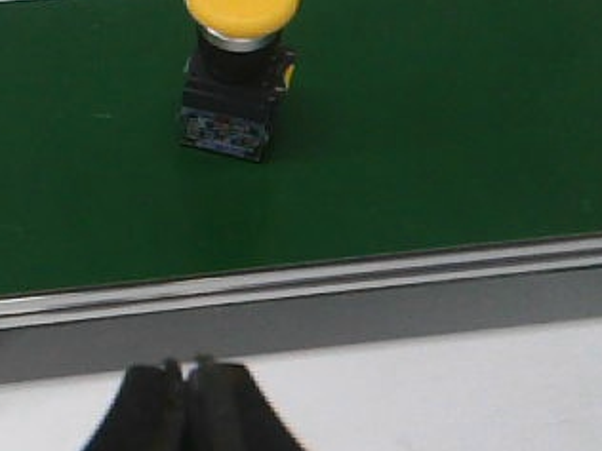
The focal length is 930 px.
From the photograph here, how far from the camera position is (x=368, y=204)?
1.165ft

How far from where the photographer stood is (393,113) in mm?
382

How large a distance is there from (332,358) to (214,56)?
0.485ft

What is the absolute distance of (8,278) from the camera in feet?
1.049

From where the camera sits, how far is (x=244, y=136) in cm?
34.7

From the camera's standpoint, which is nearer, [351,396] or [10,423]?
[10,423]

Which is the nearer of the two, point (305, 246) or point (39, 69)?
point (305, 246)

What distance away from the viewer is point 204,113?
339 millimetres

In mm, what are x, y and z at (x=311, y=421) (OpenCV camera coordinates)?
(4, 79, 382)

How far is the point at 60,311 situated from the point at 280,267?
81mm

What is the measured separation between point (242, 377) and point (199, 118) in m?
0.236

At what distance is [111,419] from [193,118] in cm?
24.9

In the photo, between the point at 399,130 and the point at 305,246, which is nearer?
the point at 305,246

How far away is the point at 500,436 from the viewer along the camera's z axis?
38.9cm

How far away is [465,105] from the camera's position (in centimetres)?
38.8

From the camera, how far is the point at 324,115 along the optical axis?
37.7 centimetres

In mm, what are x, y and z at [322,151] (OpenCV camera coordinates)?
(8, -29, 367)

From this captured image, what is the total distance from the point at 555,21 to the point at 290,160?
141 mm

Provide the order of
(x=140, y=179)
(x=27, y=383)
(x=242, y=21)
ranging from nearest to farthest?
(x=242, y=21)
(x=140, y=179)
(x=27, y=383)

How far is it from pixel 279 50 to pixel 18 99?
0.372 ft

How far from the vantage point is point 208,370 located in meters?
0.109

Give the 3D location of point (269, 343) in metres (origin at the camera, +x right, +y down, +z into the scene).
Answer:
(-0.013, 0.050, 0.399)

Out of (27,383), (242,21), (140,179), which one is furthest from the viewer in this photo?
(27,383)
